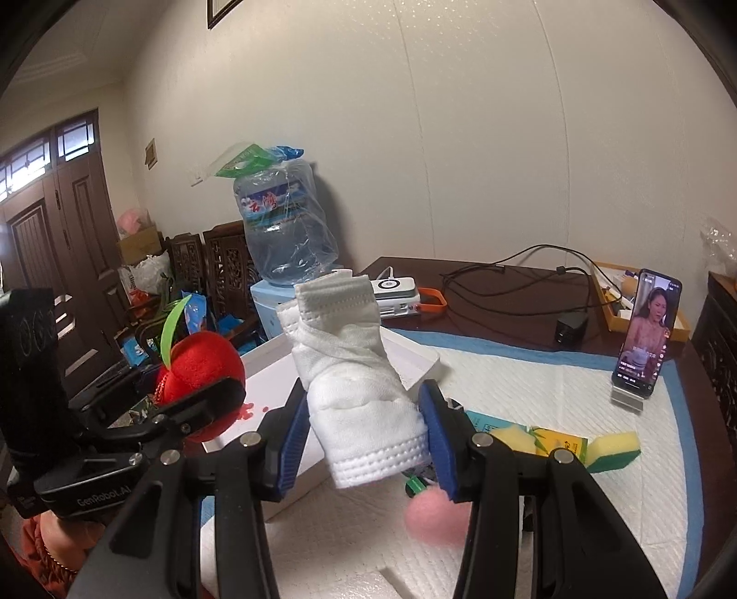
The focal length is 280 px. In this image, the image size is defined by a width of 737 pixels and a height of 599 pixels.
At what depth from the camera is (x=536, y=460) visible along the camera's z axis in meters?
0.065

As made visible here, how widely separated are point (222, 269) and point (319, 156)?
2.696ft

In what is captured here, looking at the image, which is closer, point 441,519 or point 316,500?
point 441,519

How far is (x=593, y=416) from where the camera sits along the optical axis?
0.830 feet

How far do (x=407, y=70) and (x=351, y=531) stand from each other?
3.128 feet

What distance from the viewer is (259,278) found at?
117.9 centimetres

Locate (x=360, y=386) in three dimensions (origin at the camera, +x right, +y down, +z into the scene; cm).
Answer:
(-0.2, 2.6, 9.8)

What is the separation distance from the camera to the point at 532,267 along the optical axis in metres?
0.649

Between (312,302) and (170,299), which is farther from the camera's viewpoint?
(170,299)

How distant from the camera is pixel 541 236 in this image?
629 mm

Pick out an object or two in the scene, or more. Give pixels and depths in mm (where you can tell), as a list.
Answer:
- tray (272, 369): 456 mm
- yellow-green sponge (615, 449)
- pink soft ball (435, 519): 179 mm
- phone (647, 337)
- yellow box (558, 440): 220 mm

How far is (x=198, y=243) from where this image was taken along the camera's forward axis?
4.724ft

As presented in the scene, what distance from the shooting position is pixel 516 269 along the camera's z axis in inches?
25.94

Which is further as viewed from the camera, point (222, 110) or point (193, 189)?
point (193, 189)

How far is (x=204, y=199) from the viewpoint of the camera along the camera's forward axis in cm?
133.1

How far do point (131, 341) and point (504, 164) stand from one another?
6.886 ft

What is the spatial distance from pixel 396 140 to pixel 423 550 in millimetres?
876

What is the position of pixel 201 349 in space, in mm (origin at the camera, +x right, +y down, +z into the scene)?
(-90, 21, 137)
